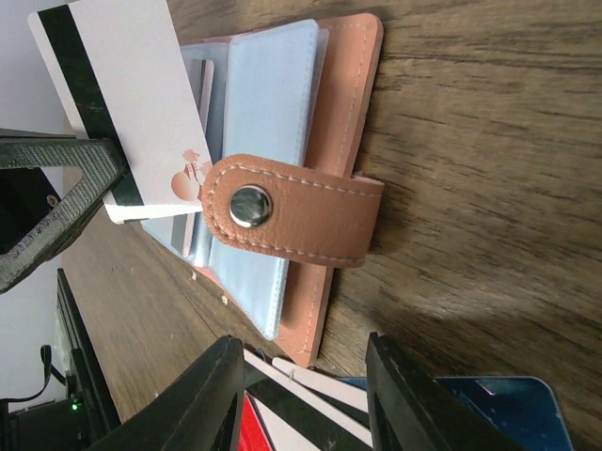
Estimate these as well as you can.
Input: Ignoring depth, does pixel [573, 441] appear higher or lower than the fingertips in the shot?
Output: Lower
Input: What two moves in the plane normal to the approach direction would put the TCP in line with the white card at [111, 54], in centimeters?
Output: Left: 7.3 centimeters and up: 7.2 centimeters
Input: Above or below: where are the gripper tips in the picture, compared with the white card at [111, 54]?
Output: Below
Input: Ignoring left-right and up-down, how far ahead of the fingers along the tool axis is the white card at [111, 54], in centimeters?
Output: 7.9 centimeters
